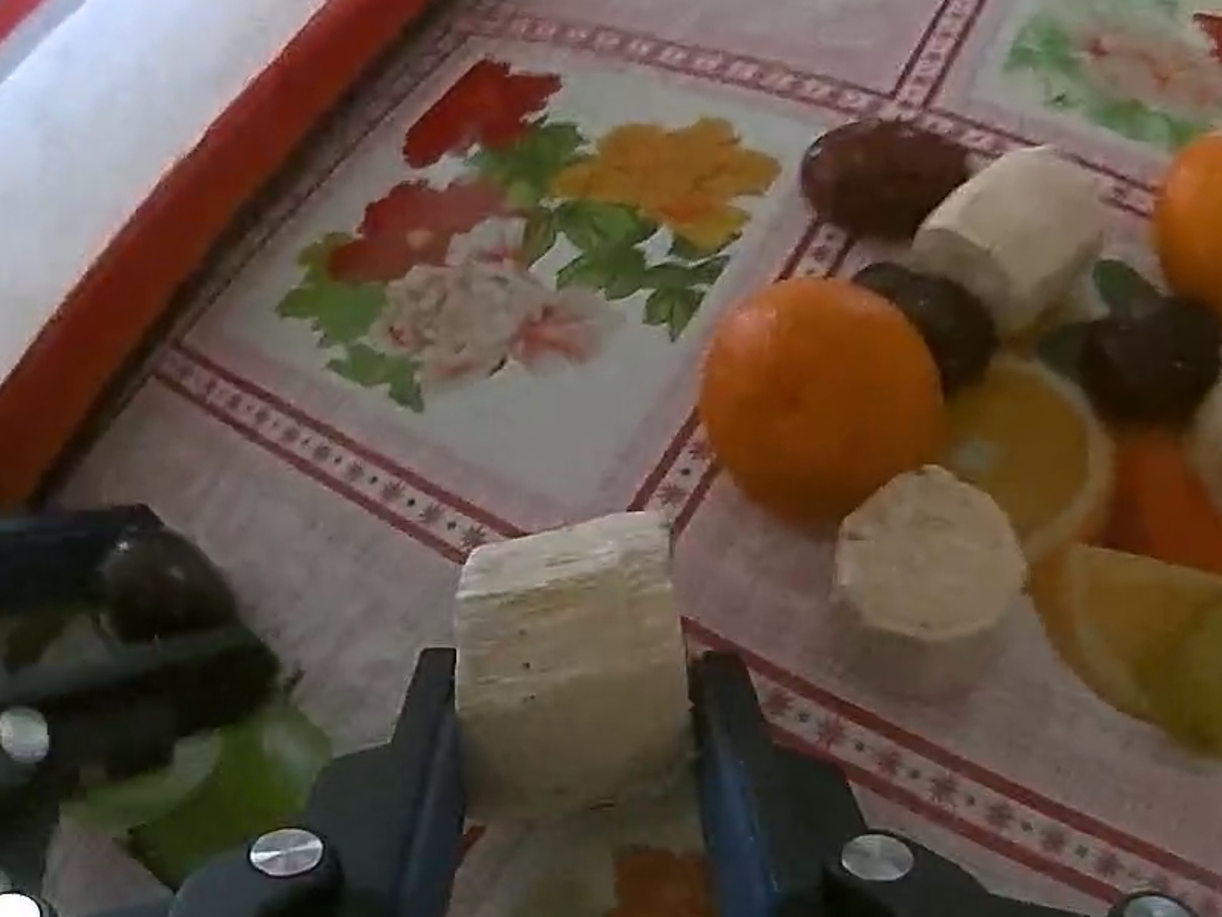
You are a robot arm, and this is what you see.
Q1. For the longest reach from an image edge to the orange near <820, 398>, should the arm enter from the left or right edge?
A1. left

Q2. Scanning the photo from top to bottom, which of the dark fruit near <956, 329> or the pale peeled cylinder near <573, 660> would you reach first?
A2. the dark fruit

Q3. Suppose the pale peeled cylinder near <573, 660> leans over sideways onto the dark fruit near <956, 329>. Which side of the pale peeled cylinder near <573, 660> should be propped, right or left, camera's view?
A3. right

Q4. The orange near <820, 398> would end up on which side, right or left, if the picture were turned through 360°?
A4. right

Q5. If the picture were mirrored horizontally, on which side of the dark fruit near <956, 329> would the pale peeled cylinder near <573, 660> show up, right or left?
A5. right

